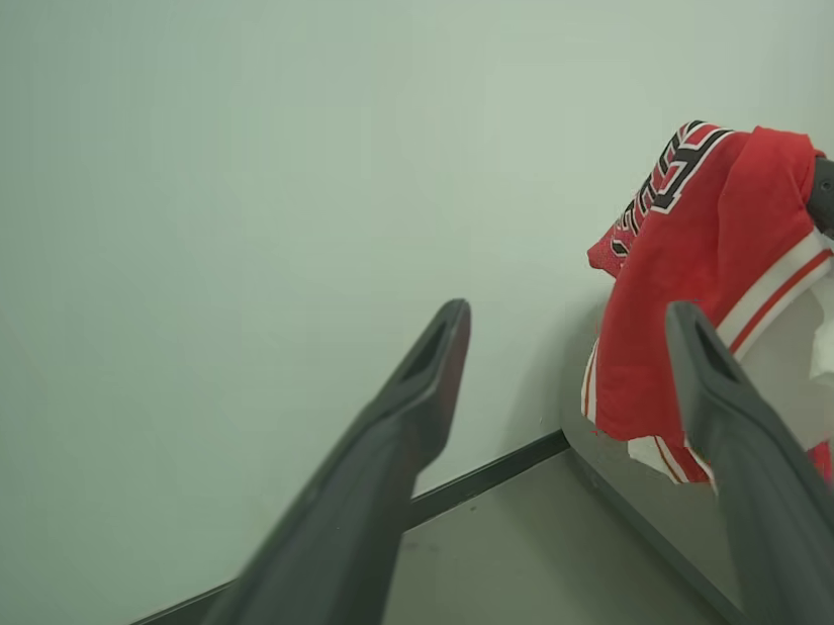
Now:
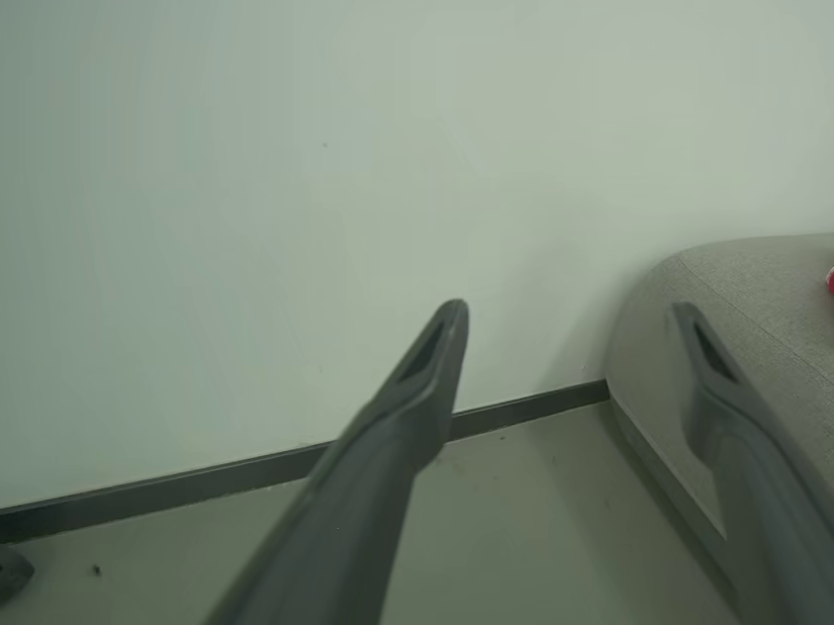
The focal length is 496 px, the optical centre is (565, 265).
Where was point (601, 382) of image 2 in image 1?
[559, 433]
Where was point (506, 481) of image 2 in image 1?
[483, 551]
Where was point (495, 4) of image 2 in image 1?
[385, 119]
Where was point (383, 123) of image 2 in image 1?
[298, 241]
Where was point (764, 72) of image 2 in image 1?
[649, 125]
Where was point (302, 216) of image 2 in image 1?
[234, 340]
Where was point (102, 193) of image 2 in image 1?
[35, 358]
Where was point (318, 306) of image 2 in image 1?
[265, 420]
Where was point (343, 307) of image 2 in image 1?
[289, 416]
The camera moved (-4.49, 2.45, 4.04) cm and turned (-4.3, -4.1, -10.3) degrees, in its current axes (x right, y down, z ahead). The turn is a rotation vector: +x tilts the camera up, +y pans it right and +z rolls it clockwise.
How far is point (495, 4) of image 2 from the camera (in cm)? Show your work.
In image 1: (385, 119)
Lens distortion: small
With the camera's turn undone = (385, 119) rotated by (4.3, 4.1, 10.3) degrees = (452, 54)
Shift in y = 54 - 4 = 50 px
Pixels from centre = 54 - 265 = -211 px
Depth = (focal length * move down - pixels from centre * move ahead) / shift = (496 * 2.45 - (-211) * 4.04) / 50 = (1215.2 - (-852.44)) / 50 = 2067.64 / 50 = 41.4 cm
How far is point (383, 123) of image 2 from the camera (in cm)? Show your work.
In image 1: (298, 241)
Lens distortion: small
With the camera's turn undone = (298, 241) rotated by (4.3, 4.1, 10.3) degrees = (351, 162)
Shift in y = 162 - 123 = 39 px
Pixels from centre = 162 - 265 = -103 px
Depth = (focal length * move down - pixels from centre * move ahead) / shift = (496 * 2.45 - (-103) * 4.04) / 39 = (1215.2 - (-416.12)) / 39 = 1631.32 / 39 = 41.8 cm
